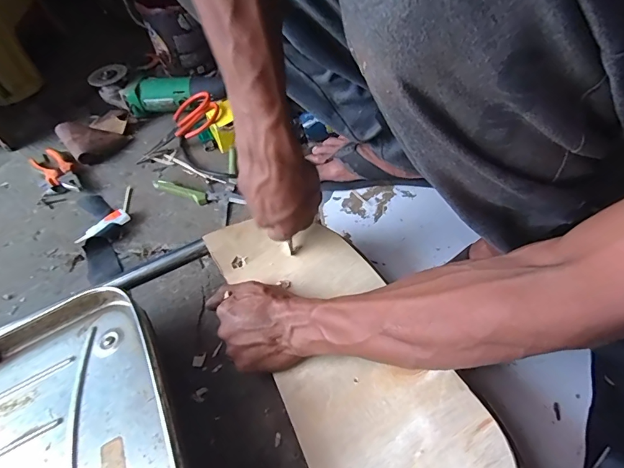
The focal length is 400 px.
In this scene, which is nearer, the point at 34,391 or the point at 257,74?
the point at 257,74

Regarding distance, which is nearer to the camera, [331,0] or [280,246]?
[331,0]

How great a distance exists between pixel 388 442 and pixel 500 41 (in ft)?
1.055

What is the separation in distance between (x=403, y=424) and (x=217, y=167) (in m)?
0.503

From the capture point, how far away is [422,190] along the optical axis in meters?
0.589

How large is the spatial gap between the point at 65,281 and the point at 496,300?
54.6 centimetres

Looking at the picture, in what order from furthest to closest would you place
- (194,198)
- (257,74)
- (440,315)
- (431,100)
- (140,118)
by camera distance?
(140,118) → (194,198) → (257,74) → (440,315) → (431,100)

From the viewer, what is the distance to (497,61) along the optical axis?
170mm

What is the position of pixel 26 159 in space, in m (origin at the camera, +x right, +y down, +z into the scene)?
(-0.525, -0.137, 0.742)

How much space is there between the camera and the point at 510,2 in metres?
0.159

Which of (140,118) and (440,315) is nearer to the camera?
(440,315)

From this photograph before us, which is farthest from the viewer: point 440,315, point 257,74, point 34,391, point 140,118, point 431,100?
point 140,118

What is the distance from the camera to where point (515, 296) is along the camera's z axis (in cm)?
24.2

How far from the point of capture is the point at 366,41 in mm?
187

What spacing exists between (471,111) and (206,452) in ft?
1.275

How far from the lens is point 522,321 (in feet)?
0.778

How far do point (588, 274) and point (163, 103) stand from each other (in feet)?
2.473

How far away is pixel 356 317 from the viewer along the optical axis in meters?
0.337

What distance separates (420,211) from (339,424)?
311mm

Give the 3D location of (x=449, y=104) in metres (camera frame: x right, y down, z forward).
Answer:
(0.066, -0.062, 0.194)

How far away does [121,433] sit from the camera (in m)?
0.351

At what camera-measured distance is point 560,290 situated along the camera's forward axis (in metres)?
0.226

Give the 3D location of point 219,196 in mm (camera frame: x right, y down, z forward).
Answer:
(-145, -59, 632)
